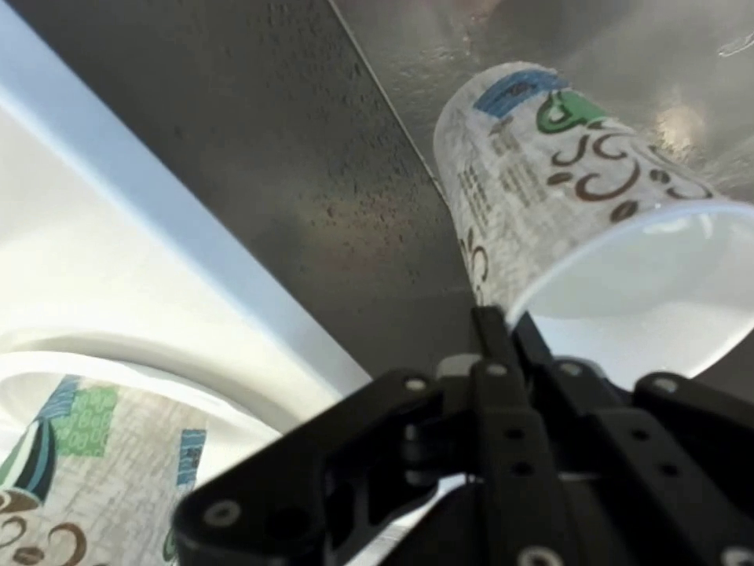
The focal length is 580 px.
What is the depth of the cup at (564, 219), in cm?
20.4
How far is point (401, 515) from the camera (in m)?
0.117
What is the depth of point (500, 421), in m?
0.101
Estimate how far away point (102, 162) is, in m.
0.145
